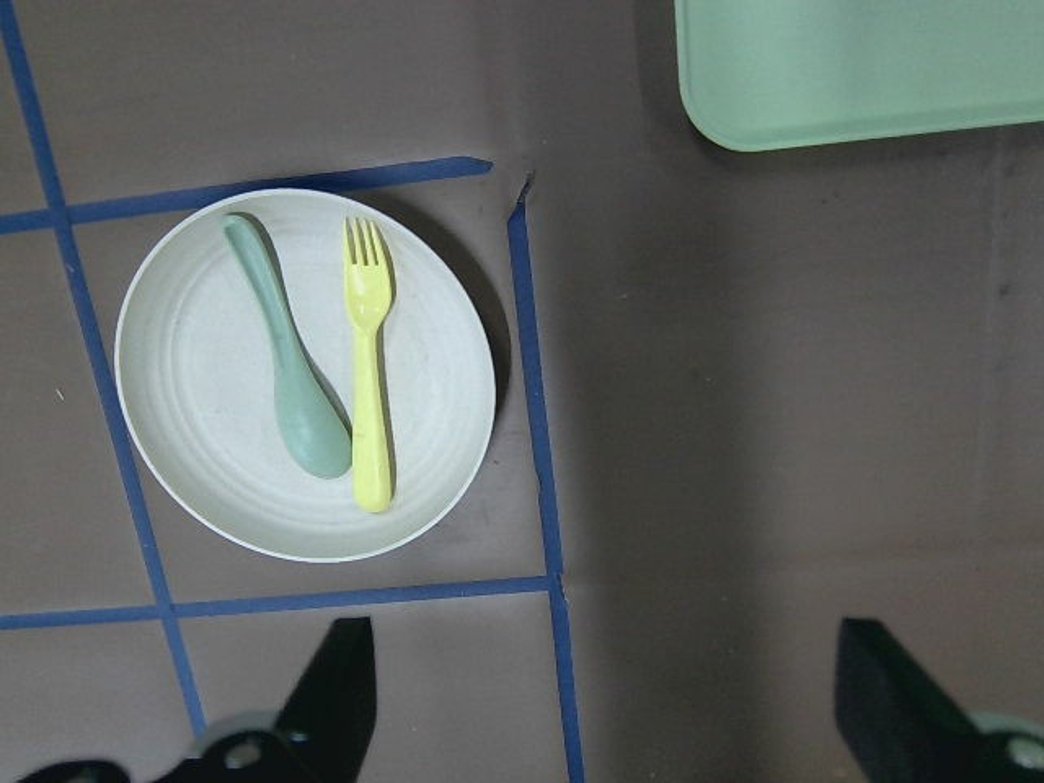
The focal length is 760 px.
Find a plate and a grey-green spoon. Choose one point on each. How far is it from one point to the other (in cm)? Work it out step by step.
Plate: at (193, 354), depth: about 41.3 cm
Grey-green spoon: at (314, 431), depth: about 41.3 cm
Difference across the image: about 7.8 cm
Depth difference = 41.3 - 41.3 = 0.0 cm
Total distance = sqrt(difference across the image^2 + depth difference^2) = sqrt(7.8^2 + 0.0^2) = 7.8 cm
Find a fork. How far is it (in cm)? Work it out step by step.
Location: (367, 273)
Edges: (366, 220), (374, 510)
Size in the image = sqrt((374 - 366)^2 + (510 - 220)^2) = 290 px
True size: about 15.8 cm
Depth = focal length * true size / size in the image = 760 * 15.8 / 290 = 41.4 cm
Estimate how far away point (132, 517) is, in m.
0.449
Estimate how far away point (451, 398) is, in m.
0.414
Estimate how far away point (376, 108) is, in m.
0.379
